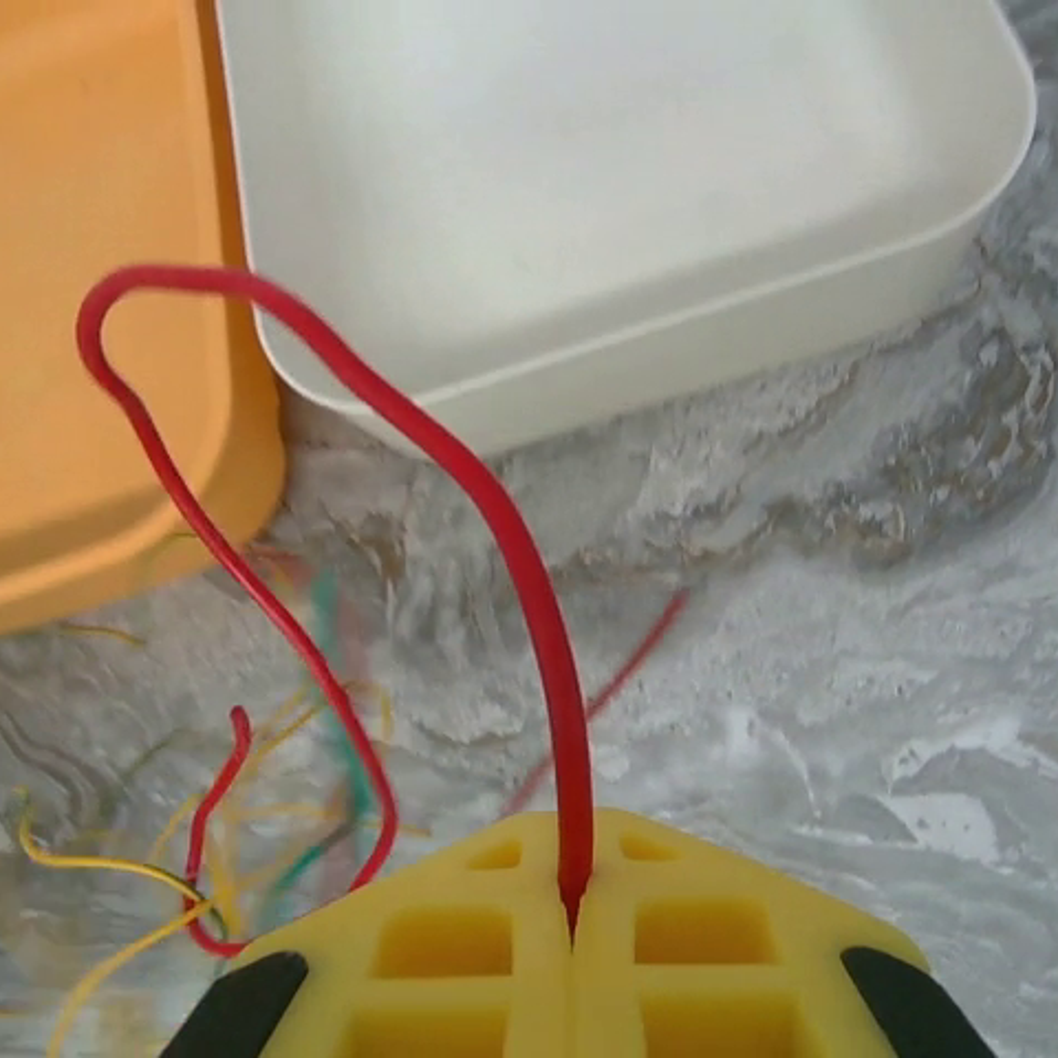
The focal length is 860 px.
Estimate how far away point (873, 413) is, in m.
0.313
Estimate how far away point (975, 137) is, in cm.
28.4
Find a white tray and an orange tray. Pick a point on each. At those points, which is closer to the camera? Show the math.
White tray: pixel (569, 214), depth: about 36.0 cm
Orange tray: pixel (40, 142), depth: about 43.8 cm
Comparison: 36.0 < 43.8
Closer to the camera: white tray
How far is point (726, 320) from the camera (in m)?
0.262
